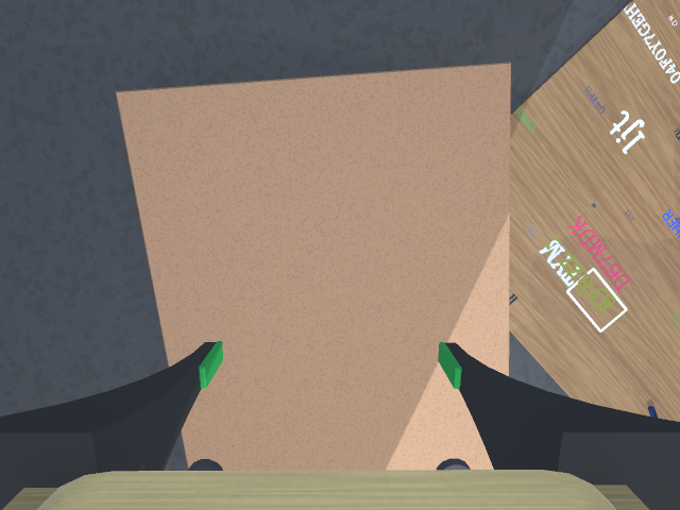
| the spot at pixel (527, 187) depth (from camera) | 23 cm. |
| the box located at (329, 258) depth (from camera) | 19 cm. |
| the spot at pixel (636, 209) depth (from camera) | 24 cm. |
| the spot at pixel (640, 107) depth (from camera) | 22 cm. |
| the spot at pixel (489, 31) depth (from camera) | 21 cm. |
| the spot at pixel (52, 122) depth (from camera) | 21 cm. |
